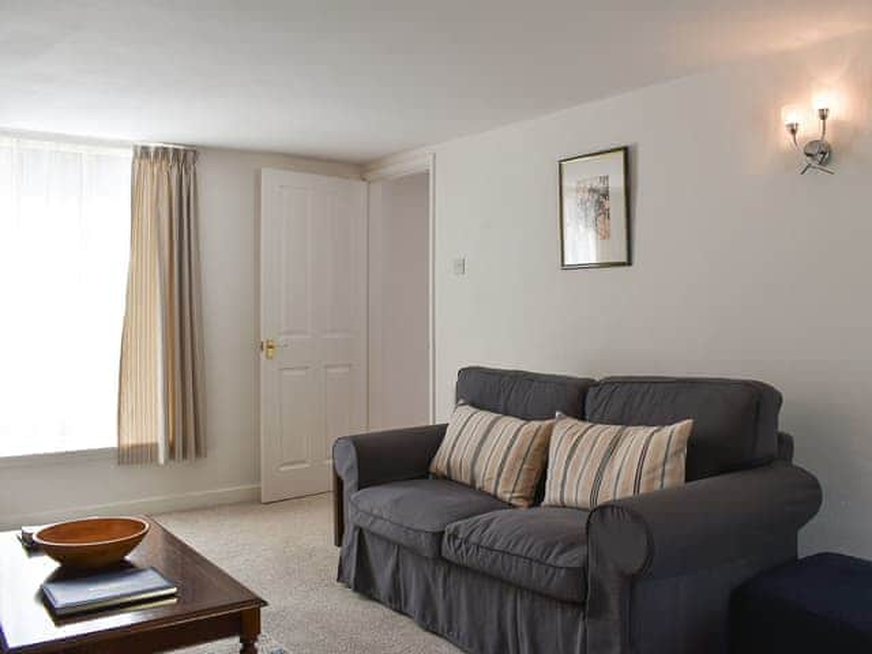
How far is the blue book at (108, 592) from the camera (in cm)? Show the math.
Opposite edges: (44, 601), (168, 580)
Physical size: about 36.5 cm
Size in pixels = sqrt((168 - 44)^2 + (601 - 580)^2) = 126 px
Focal length: about 810 px
Depth = focal length * physical size / size in pixels = 810 * 36.5 / 126 = 234.6 cm
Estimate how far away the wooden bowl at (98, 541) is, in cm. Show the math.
Opposite edges: (34, 534), (147, 534)
Physical size: about 37.0 cm
Size in pixels = 147 - 34 = 113 px
Depth = focal length * physical size / size in pixels = 810 * 37.0 / 113 = 265.2 cm
